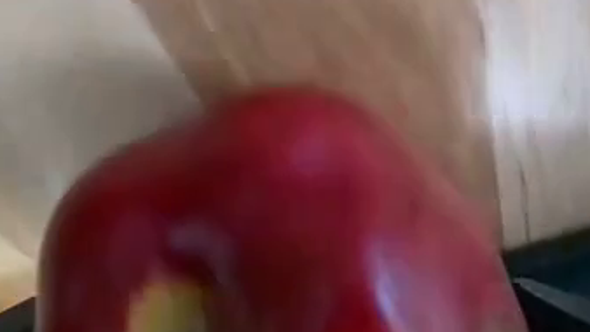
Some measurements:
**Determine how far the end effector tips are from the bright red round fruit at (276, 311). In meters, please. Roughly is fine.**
Measured from the fingertips, the bright red round fruit at (276, 311) is 0.04 m away.

